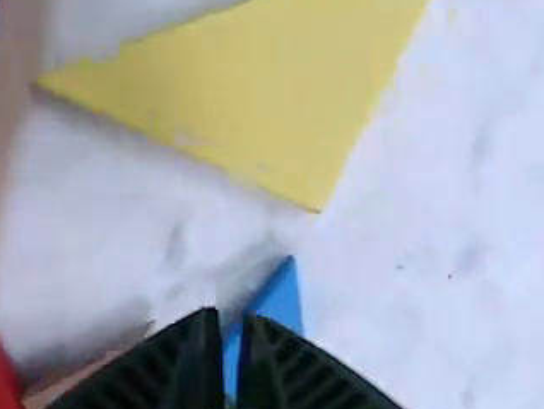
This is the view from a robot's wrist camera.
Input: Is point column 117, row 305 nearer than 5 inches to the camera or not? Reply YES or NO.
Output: NO
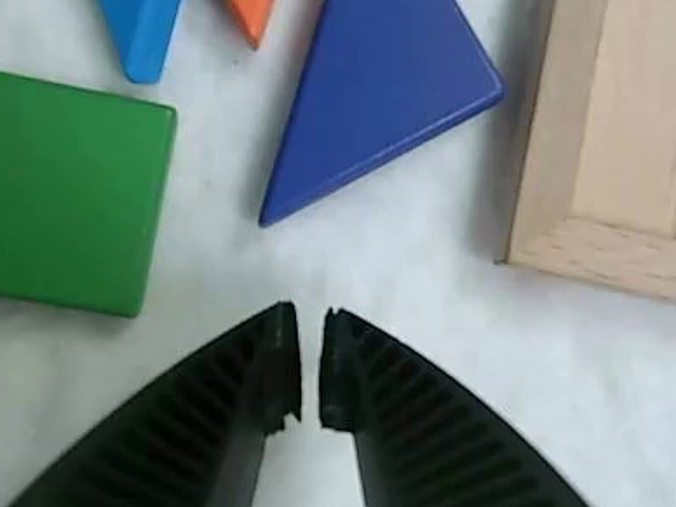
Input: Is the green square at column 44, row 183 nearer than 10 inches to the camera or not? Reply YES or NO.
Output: YES
